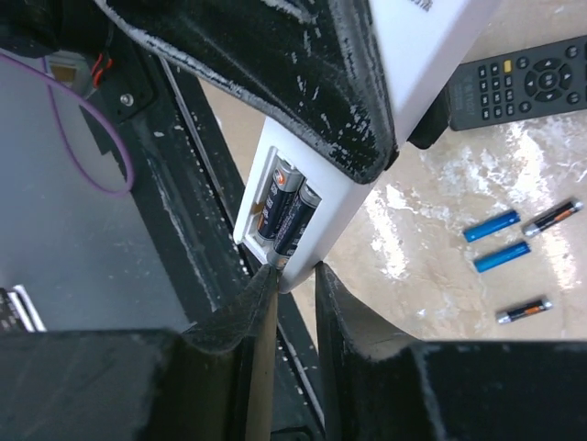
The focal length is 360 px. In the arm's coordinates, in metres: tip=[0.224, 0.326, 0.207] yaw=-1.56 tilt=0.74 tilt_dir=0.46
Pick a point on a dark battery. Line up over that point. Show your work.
Dark battery: at (286, 181)
Going straight down, the gripper lands at: (380, 200)
Error right in the image ≈ 0.007 m (measured parallel to the ground, though from here the point appears left of the landing spot)
Error up in the image ≈ 0.039 m
Image right, in the arm's axes = (cos(yaw), sin(yaw)) = (cos(-1.56), sin(-1.56)) = (0.011, -1.000)
Image up, in the arm's axes = (-sin(yaw), cos(yaw)) = (1.000, 0.011)
Move = error right · image right + error up · image up = 0.007 · (0.011, -1.000) + 0.039 · (1.000, 0.011) = (0.039, -0.007) m
Goal = tip + move = (0.224, 0.326) + (0.039, -0.007) = (0.263, 0.319) m
Length of the move = √(0.039² + (-0.007)²) = 0.040 m
Lined up already (within 0.02 m)? 0.040 ≥ 0.02, so no
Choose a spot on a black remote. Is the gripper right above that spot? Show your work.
Black remote: at (535, 82)
Going straight down, the gripper lands at: (380, 200)
Error right in the image ≈ 0.105 m
Error up in the image ≈ 0.092 m
Image right, in the arm's axes = (cos(yaw), sin(yaw)) = (cos(-1.56), sin(-1.56)) = (0.011, -1.000)
Image up, in the arm's axes = (-sin(yaw), cos(yaw)) = (1.000, 0.011)
Move = error right · image right + error up · image up = 0.105 · (0.011, -1.000) + 0.092 · (1.000, 0.011) = (0.093, -0.104) m
Goal = tip + move = (0.224, 0.326) + (0.093, -0.104) = (0.317, 0.222) m
Length of the move = √(0.093² + (-0.104)²) = 0.140 m
Lined up (within 0.02 m)? 0.140 ≥ 0.02, so no
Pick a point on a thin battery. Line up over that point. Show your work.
Thin battery: at (559, 213)
Going straight down, the gripper lands at: (380, 200)
Error right in the image ≈ 0.135 m
Error up in the image ≈ 0.001 m
Image right, in the arm's axes = (cos(yaw), sin(yaw)) = (cos(-1.56), sin(-1.56)) = (0.011, -1.000)
Image up, in the arm's axes = (-sin(yaw), cos(yaw)) = (1.000, 0.011)
Move = error right · image right + error up · image up = 0.135 · (0.011, -1.000) + 0.001 · (1.000, 0.011) = (0.002, -0.135) m
Goal = tip + move = (0.224, 0.326) + (0.002, -0.135) = (0.226, 0.191) m
Length of the move = √(0.002² + (-0.135)²) = 0.135 m
Lined up already (within 0.02 m)? 0.135 ≥ 0.02, so no
